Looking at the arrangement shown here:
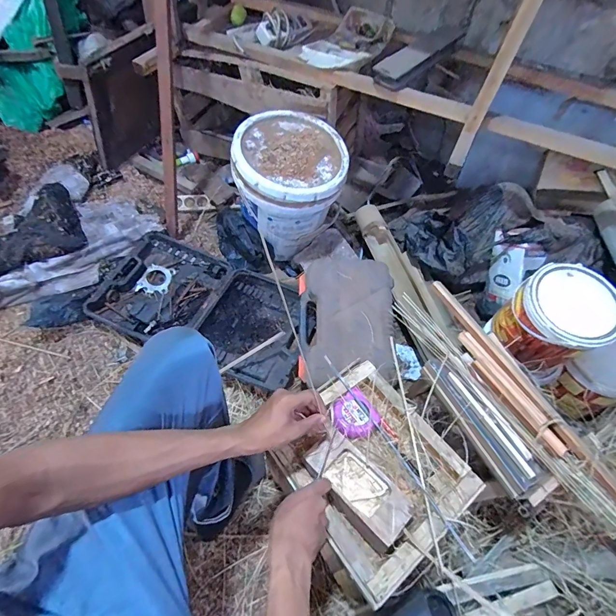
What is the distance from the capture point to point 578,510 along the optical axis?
73.4 centimetres

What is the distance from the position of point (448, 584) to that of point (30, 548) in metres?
0.68

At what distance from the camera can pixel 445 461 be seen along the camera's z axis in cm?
60.5

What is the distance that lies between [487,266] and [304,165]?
63.3cm

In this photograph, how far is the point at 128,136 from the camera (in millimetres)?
1207

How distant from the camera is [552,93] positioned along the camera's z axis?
1.16 meters

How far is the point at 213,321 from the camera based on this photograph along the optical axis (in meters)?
0.98

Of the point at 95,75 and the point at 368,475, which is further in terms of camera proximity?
the point at 95,75

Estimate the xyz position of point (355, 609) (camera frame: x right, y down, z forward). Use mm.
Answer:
(90, 578, 691)

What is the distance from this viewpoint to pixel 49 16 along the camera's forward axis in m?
1.33

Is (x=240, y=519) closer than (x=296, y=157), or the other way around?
(x=240, y=519)

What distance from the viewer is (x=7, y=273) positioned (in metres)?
0.97

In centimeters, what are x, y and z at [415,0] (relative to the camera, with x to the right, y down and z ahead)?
(36.6, -105.0, 122.8)

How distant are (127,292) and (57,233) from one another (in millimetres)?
235

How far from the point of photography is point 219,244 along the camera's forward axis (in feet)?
4.02

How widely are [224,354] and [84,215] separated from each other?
2.068 ft

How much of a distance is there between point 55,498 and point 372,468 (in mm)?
414

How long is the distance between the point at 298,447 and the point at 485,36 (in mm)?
1429

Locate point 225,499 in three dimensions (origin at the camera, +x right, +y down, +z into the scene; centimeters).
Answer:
(-15.1, 34.9, 65.7)

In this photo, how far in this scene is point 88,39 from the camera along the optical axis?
1.34m

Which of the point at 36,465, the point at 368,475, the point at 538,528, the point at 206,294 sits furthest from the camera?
the point at 206,294

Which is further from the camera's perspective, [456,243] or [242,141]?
[456,243]

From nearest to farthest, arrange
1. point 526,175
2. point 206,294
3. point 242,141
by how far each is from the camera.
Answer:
point 242,141, point 206,294, point 526,175
